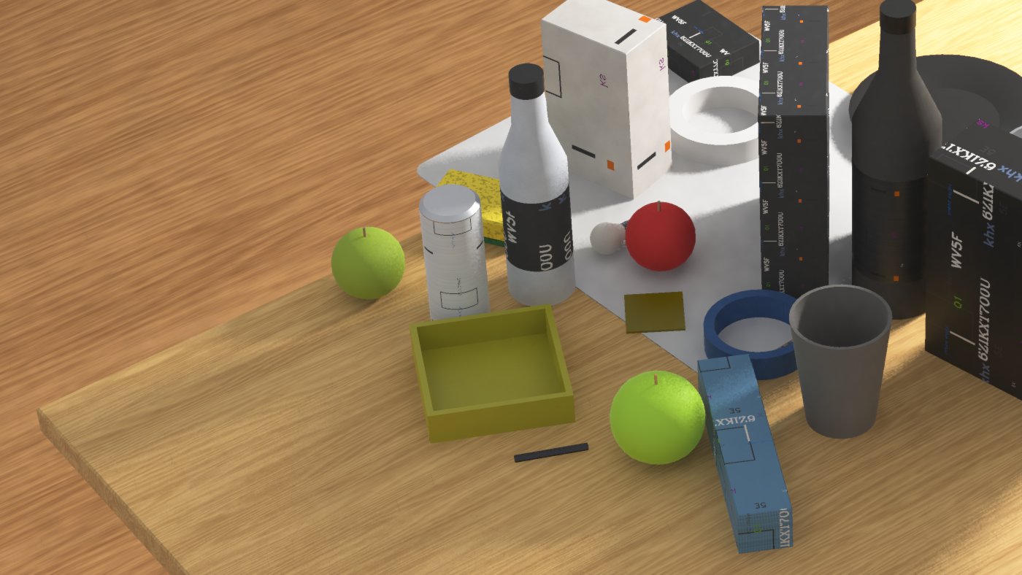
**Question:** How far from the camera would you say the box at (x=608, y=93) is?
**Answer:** 2.98 m

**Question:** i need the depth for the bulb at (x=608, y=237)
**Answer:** 2.96 m

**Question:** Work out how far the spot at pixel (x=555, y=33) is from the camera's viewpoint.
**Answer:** 2.99 m

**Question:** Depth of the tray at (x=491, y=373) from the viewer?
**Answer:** 2.86 m

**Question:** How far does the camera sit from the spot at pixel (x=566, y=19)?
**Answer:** 2.99 m

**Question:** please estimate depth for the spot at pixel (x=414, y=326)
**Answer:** 2.87 m

